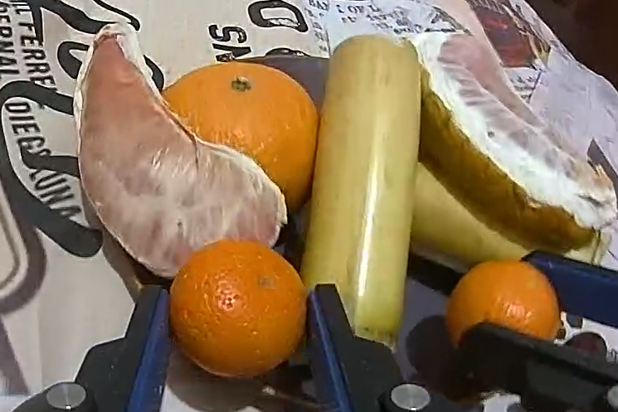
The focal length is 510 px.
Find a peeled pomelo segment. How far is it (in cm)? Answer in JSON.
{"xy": [166, 192], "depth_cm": 15.0}
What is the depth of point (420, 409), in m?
0.07
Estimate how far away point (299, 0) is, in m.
0.34
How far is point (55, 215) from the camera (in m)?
0.18
